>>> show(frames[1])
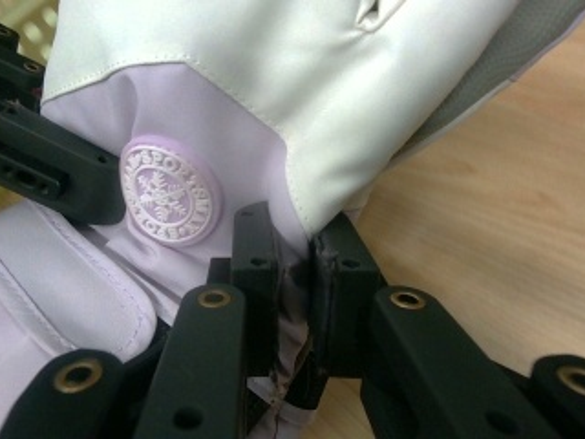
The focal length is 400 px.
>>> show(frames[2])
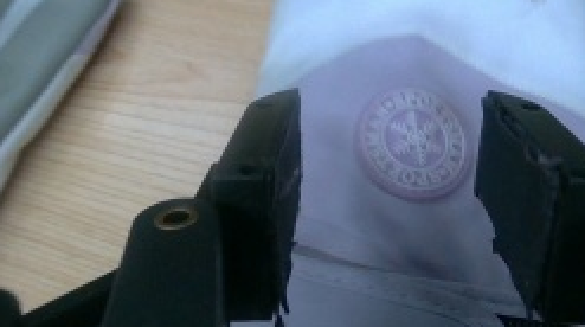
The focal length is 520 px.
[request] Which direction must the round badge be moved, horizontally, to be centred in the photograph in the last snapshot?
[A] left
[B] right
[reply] A
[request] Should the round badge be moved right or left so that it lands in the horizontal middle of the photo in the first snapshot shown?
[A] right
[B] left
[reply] A
